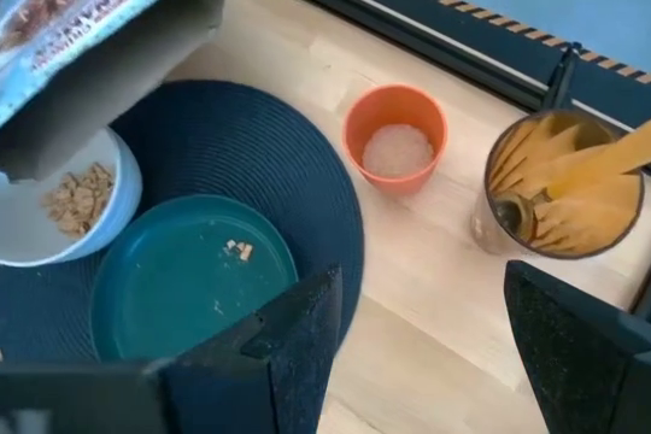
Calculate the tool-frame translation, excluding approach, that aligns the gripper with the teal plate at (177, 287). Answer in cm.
21.6 left, 14.5 down
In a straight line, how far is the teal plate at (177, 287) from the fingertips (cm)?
35.4
